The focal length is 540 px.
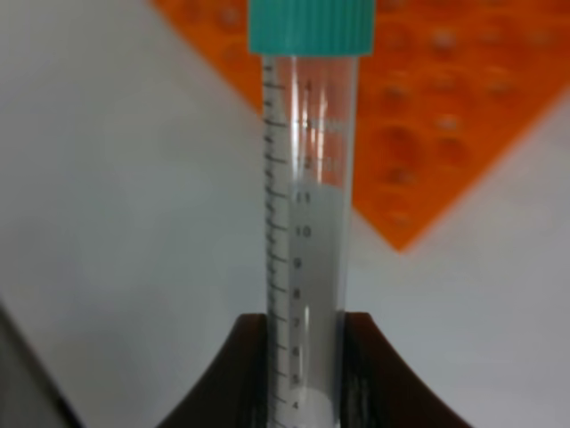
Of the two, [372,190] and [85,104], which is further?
[85,104]

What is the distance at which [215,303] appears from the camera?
325mm

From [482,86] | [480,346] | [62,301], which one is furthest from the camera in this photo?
[62,301]

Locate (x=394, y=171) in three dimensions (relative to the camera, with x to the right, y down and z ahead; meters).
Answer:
(0.055, -0.022, 0.277)

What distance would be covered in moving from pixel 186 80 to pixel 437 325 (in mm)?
214

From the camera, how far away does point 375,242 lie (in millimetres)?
313

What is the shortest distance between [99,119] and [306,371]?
0.30m

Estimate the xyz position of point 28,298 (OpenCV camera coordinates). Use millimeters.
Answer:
(-165, 53, 349)

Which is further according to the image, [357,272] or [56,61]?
[56,61]

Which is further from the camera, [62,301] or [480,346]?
[62,301]

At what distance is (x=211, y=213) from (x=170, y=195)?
0.098ft

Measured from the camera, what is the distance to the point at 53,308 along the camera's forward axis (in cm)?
34.4

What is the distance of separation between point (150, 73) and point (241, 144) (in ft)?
0.26

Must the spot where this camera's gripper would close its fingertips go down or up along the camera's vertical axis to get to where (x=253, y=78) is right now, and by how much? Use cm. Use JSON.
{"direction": "up", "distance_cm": 10.0}

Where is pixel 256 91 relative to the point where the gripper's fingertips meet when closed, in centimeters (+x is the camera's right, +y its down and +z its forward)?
(-1.8, -9.3, 15.7)

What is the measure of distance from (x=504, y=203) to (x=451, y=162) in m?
0.05

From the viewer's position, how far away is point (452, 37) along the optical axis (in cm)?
27.7

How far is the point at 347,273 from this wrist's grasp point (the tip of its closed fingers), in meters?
0.20

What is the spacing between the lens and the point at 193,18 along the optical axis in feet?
0.94

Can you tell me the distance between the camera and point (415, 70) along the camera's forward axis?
279mm

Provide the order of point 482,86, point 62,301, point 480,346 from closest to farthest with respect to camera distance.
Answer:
1. point 480,346
2. point 482,86
3. point 62,301

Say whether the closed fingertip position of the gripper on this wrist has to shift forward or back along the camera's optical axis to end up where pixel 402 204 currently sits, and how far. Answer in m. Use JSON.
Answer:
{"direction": "forward", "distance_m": 0.161}

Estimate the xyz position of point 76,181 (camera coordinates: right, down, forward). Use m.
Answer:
(-0.137, -0.022, 0.354)

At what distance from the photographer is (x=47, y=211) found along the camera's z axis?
0.35 metres

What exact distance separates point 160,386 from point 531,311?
0.21m

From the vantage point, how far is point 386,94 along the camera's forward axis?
280mm

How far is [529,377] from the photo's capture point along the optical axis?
95 mm
